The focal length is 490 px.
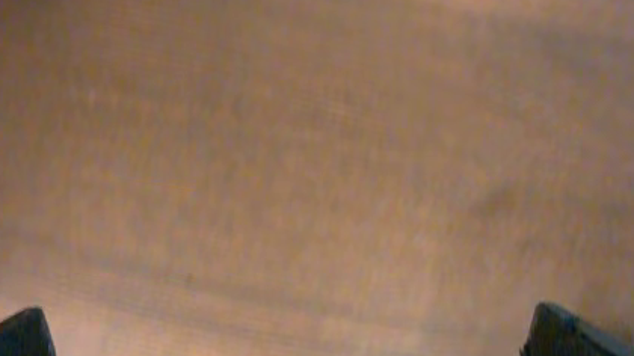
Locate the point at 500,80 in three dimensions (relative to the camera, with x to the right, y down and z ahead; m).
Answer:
(0.136, -0.073, 0.368)

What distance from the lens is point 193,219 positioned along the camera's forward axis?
34.3 centimetres

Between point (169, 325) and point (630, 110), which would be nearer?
point (169, 325)

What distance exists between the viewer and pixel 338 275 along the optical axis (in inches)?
13.45

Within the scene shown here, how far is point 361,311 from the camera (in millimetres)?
339

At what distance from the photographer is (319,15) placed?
0.370 metres

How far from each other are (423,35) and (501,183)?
0.124 m

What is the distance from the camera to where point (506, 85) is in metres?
0.367

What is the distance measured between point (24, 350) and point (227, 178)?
0.873ft

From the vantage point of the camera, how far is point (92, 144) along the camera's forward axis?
0.348 meters

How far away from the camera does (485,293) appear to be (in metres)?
0.344

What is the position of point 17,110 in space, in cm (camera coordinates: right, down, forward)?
(-22.2, -5.0, 35.0)

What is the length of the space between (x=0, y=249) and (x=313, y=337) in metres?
0.227

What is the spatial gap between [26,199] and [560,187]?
0.382m

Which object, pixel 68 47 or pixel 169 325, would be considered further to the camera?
pixel 68 47

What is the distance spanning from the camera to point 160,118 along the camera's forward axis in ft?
1.159

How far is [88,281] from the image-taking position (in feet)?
1.097

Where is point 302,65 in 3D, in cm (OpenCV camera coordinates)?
(-1.1, -8.4, 36.4)

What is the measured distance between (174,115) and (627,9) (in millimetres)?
354

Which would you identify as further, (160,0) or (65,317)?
(160,0)

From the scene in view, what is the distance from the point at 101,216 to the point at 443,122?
10.00 inches
